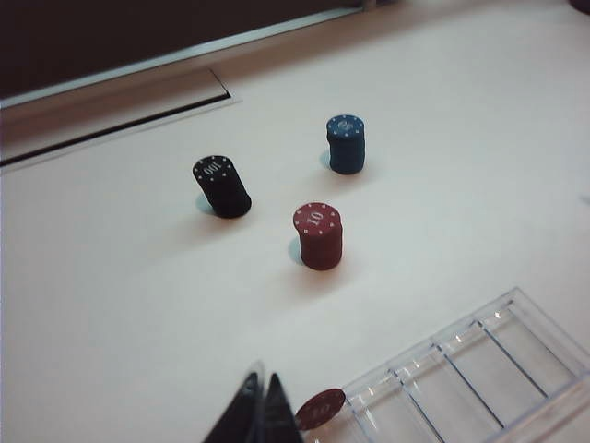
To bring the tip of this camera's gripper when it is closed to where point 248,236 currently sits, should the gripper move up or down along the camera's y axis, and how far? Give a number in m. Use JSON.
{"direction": "up", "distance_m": 0.024}

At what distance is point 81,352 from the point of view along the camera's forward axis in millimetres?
342

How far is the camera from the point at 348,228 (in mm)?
416

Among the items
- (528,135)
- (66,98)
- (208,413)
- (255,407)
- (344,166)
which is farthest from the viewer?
(66,98)

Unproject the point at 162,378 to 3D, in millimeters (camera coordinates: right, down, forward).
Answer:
(-108, 120, 324)

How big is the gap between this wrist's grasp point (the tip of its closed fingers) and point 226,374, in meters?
0.246

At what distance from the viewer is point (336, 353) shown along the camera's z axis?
330 millimetres

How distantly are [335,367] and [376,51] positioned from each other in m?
0.515

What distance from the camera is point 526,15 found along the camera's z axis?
0.719m

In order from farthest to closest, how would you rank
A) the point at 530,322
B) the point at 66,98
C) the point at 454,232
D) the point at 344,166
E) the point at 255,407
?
1. the point at 66,98
2. the point at 344,166
3. the point at 454,232
4. the point at 530,322
5. the point at 255,407

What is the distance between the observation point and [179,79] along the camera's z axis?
630 mm

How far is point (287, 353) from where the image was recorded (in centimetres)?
33.2

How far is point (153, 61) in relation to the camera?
66.8cm

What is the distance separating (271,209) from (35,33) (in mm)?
405

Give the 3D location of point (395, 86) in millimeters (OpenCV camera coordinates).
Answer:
(130, -191, 588)

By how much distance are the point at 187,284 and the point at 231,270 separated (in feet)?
0.135

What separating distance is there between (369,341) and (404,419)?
61mm

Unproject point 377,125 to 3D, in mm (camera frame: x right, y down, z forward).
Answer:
(94, -123, 529)

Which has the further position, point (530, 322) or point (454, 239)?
point (454, 239)

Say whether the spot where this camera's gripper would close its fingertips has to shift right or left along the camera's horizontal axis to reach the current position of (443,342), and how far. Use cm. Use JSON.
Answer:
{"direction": "right", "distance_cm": 12.0}

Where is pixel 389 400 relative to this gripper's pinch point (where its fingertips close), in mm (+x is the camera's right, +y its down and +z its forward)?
(72, 90, 208)

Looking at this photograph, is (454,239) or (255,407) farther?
(454,239)

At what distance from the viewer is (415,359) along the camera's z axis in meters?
0.323

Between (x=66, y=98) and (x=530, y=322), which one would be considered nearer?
(x=530, y=322)

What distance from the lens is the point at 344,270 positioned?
1.253 feet

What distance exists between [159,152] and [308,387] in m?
0.340

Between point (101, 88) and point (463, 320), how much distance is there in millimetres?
584
